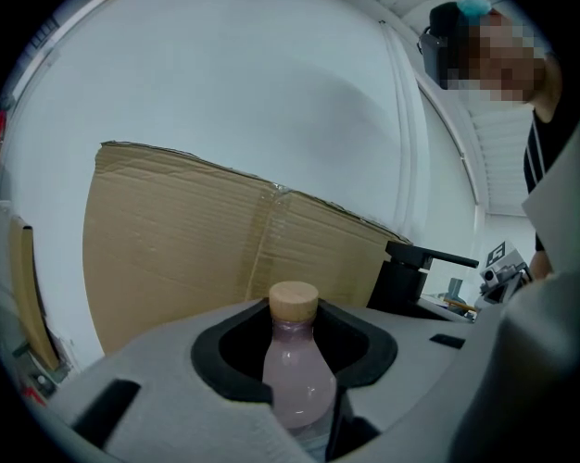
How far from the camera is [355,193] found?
0.244 m

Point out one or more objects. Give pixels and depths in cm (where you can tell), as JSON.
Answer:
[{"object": "cardboard sheet", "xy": [180, 227], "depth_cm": 14.4}, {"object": "bottle", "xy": [295, 369]}]

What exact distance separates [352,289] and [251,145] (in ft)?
0.899

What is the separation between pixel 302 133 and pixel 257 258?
20.9cm

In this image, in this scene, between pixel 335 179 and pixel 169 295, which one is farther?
pixel 335 179

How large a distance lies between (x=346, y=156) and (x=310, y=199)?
5.25 inches

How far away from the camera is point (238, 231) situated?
0.162m

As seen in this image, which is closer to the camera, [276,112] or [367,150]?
[276,112]

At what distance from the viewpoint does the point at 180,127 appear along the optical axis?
14.4 cm

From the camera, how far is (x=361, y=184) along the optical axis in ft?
0.816

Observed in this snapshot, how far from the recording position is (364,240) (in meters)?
0.212

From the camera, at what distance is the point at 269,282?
174mm

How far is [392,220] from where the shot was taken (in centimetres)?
28.1

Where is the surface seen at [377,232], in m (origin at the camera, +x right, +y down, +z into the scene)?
(0.153, 0.003, 0.220)

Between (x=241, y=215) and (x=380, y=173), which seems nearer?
(x=241, y=215)

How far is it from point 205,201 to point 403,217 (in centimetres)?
39.7

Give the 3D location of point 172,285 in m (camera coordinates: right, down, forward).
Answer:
(-0.150, 0.070, 0.142)

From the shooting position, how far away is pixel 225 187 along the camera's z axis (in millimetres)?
156
